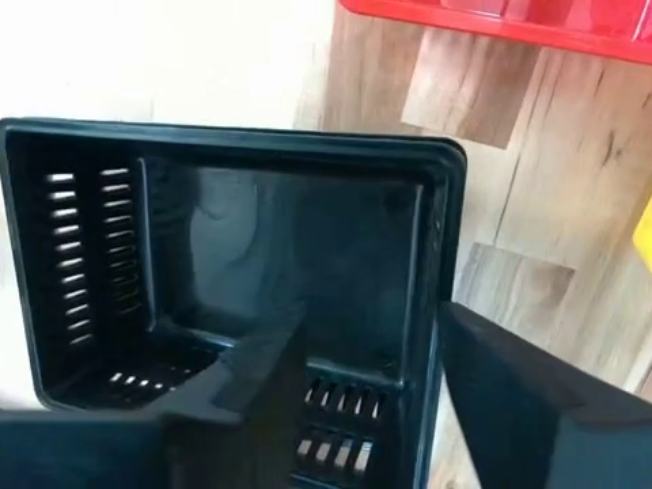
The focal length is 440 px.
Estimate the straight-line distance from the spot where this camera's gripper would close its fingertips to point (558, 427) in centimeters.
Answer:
5.5

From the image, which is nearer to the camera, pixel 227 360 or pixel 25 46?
pixel 227 360

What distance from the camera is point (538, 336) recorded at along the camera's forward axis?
21.1 centimetres

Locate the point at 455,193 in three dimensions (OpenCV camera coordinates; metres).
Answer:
(0.036, -0.014, 0.120)

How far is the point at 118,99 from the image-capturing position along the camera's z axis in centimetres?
22.3

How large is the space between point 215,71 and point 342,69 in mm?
61

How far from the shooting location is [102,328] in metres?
0.208

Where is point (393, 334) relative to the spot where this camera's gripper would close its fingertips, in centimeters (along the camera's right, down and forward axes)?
(1.8, 2.2, 9.6)

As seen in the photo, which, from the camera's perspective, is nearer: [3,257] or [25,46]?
[25,46]

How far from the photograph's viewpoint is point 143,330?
0.231 m

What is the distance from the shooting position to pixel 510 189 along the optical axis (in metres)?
0.197

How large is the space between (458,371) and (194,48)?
190 mm

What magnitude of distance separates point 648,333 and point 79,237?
0.871 feet

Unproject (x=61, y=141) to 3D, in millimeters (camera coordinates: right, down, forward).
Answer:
(-101, -39, 171)

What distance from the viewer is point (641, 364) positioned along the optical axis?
21.0 centimetres

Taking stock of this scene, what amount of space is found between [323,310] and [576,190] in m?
0.127

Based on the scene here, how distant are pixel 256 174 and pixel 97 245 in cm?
7.8

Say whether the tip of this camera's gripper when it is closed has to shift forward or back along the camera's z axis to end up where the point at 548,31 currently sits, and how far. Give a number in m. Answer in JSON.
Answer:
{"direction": "forward", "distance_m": 0.021}

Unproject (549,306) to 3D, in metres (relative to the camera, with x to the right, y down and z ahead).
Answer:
(0.109, 0.030, 0.211)

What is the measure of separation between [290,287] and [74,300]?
0.094 meters

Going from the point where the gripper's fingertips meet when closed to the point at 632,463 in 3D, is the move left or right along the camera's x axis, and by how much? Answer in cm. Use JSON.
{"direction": "right", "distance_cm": 1.9}

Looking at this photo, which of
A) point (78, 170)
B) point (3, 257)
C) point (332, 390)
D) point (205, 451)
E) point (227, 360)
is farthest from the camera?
point (3, 257)

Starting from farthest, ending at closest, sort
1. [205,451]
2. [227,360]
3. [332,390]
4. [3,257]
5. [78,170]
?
[3,257], [332,390], [78,170], [227,360], [205,451]

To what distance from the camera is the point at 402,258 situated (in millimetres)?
197

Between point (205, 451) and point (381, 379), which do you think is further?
point (381, 379)

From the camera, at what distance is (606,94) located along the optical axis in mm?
180

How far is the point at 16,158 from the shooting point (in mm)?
161
